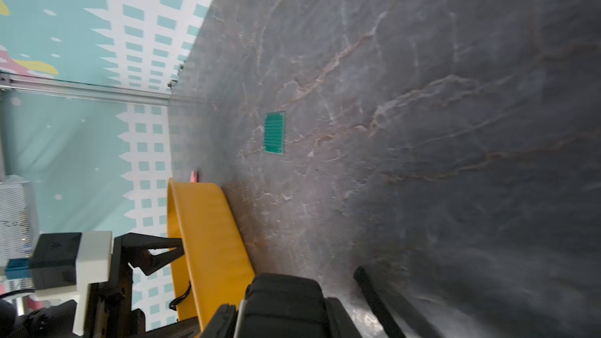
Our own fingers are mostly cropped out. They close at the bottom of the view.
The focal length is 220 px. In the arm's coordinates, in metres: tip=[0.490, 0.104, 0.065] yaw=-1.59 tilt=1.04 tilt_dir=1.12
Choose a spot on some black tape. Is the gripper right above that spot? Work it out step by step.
Black tape: at (283, 328)
Going straight down, the gripper lands at: (359, 287)
Error right in the picture: about 0.019 m (as if seen from straight overhead; perspective puts the point's pixel left of the landing spot)
Error up in the picture: about 0.011 m (as if seen from straight overhead; perspective puts the point's pixel below the landing spot)
Picture right, in the arm's axes = (cos(yaw), sin(yaw)) = (cos(-1.59), sin(-1.59)) = (-0.019, -1.000)
Picture up, in the arm's axes = (-sin(yaw), cos(yaw)) = (1.000, -0.019)
Move = error right * picture right + error up * picture up = 0.019 * (-0.019, -1.000) + 0.011 * (1.000, -0.019) = (0.011, -0.019) m
Target = tip + move = (0.490, 0.104) + (0.011, -0.019) = (0.501, 0.085) m
Distance to move = sqrt(0.011^2 + (-0.019)^2) = 0.022 m
Lined up (within 0.02 m)? 0.022 >= 0.02, so no
